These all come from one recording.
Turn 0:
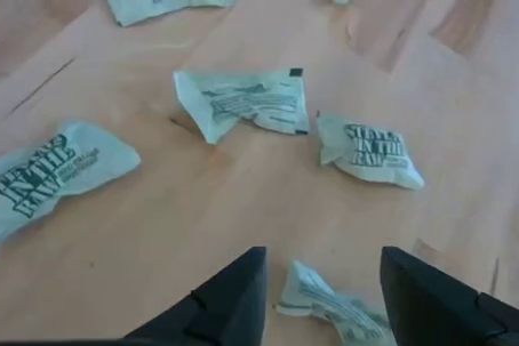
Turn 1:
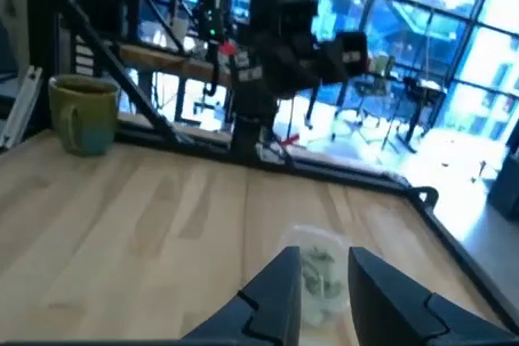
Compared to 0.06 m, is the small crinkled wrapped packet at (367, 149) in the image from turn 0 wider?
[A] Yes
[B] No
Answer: B
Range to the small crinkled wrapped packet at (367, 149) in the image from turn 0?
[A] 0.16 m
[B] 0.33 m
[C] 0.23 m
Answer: A
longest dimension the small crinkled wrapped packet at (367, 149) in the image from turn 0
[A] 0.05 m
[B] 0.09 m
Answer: A
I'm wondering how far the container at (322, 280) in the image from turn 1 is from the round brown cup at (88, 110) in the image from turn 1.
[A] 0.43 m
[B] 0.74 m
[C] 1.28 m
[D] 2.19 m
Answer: A
